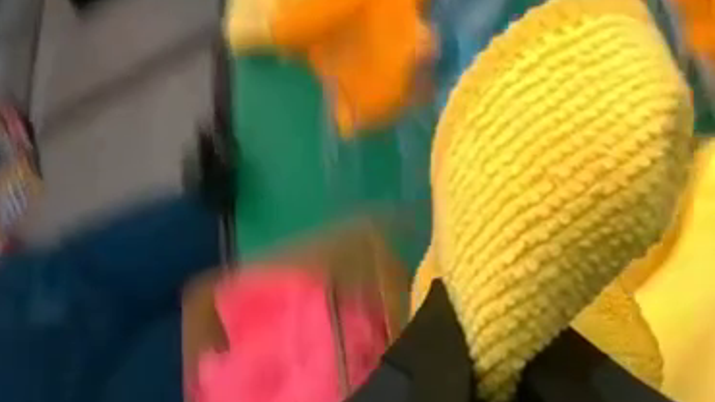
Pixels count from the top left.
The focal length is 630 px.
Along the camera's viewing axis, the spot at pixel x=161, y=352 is 72.3 centimetres out.
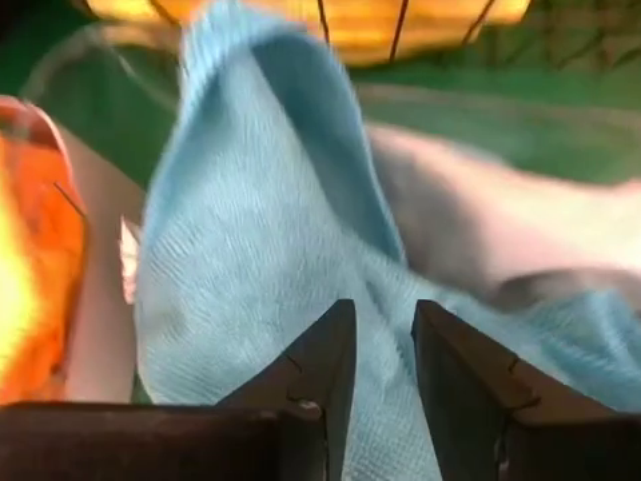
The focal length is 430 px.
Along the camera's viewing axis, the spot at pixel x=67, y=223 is 15.0 centimetres out.
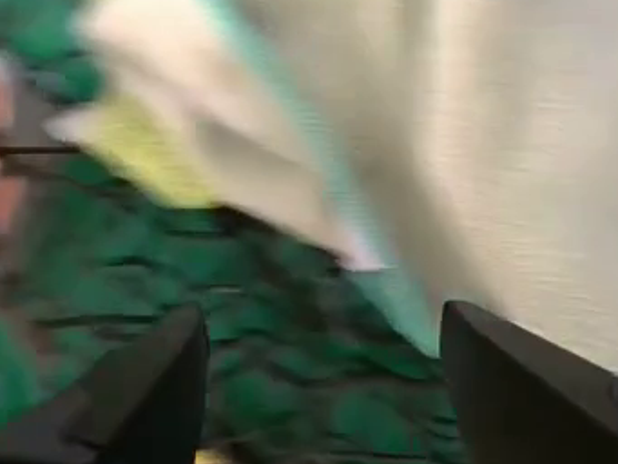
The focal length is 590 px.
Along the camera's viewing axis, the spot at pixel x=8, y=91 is 19.8 centimetres out.
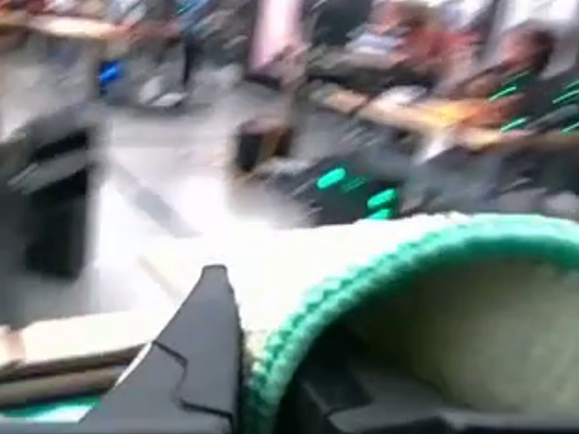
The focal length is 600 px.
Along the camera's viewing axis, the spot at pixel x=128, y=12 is 507.3 centimetres out.
